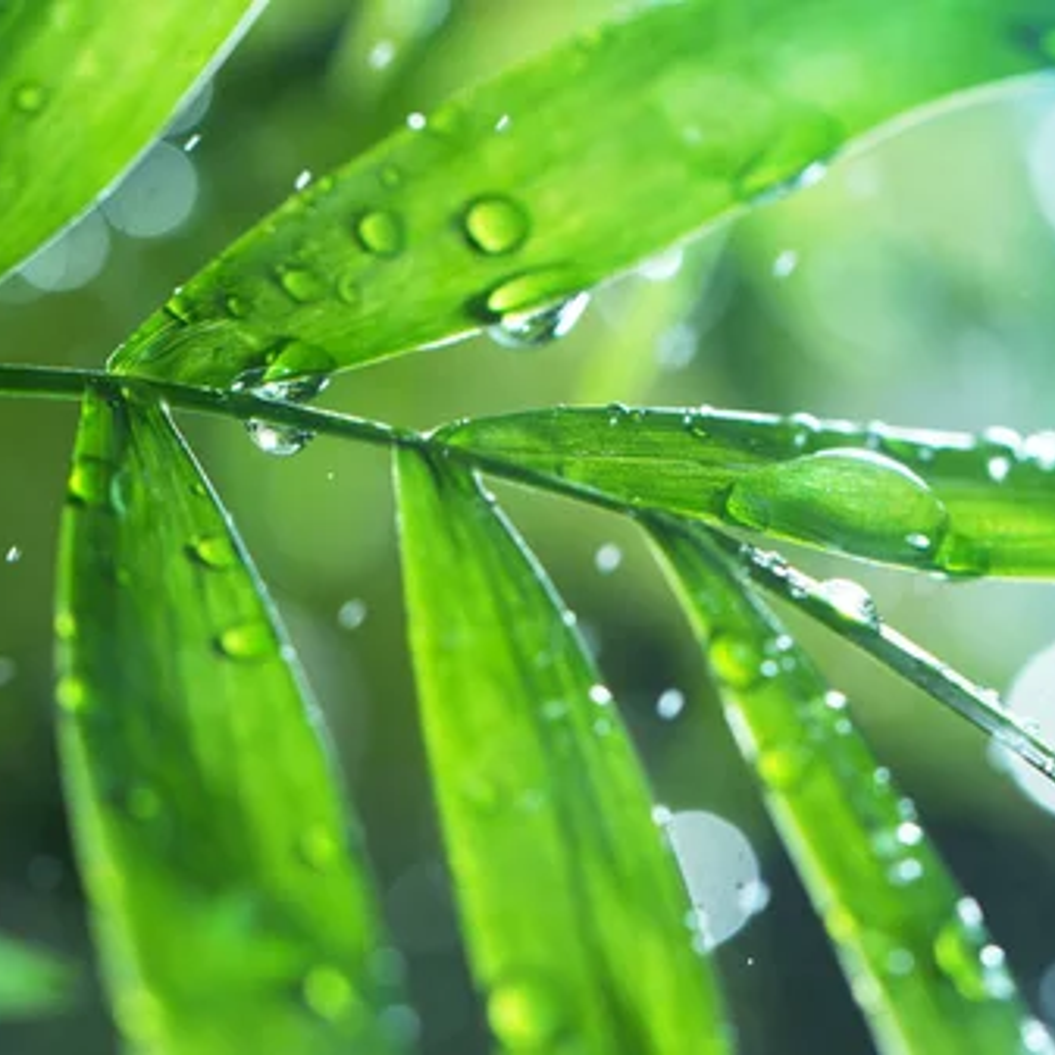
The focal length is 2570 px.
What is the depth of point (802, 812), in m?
0.170
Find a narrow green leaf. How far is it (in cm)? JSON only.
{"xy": [1015, 530], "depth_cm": 18.4}
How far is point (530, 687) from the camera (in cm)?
16.4
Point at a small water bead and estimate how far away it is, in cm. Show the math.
Pixel: (843, 505)
Edge pixels: (734, 489), (946, 518)
Span in the image = √((946 - 734)² + (518 - 489)²) = 214 px
Physical span ≈ 1.5 cm
Distance from the camera = focal length · physical span / span in the image = 2570 · 1.5 / 214 = 18.0 cm
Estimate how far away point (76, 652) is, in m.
0.152
